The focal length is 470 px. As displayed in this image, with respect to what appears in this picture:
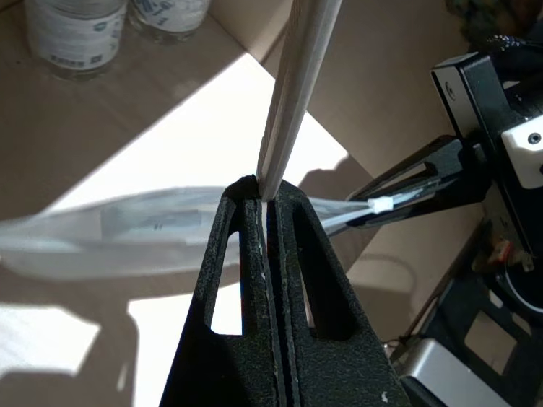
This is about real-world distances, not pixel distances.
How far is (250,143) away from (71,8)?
0.615ft

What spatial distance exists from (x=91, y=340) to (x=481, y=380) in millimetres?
425

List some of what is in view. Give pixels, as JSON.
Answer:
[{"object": "comb", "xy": [300, 65]}, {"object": "bag", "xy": [120, 231]}]

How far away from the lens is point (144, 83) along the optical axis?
1.304 feet

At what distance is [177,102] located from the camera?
40.6 cm

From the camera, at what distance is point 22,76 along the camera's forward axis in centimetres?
34.8

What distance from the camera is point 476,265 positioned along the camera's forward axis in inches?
23.21

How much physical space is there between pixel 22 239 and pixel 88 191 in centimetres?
5.9

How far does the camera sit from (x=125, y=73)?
393 millimetres

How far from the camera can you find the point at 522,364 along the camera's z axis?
0.560m

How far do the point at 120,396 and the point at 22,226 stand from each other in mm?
133

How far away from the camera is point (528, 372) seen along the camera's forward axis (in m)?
0.559

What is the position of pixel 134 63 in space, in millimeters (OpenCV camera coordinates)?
(-120, -122, 401)

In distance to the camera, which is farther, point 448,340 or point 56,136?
point 448,340

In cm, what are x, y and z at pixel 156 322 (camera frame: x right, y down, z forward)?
(-8.3, 8.5, 32.9)

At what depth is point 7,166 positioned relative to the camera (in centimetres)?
31.9

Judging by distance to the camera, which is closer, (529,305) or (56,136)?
(56,136)

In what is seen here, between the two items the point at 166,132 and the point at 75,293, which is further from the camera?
the point at 166,132
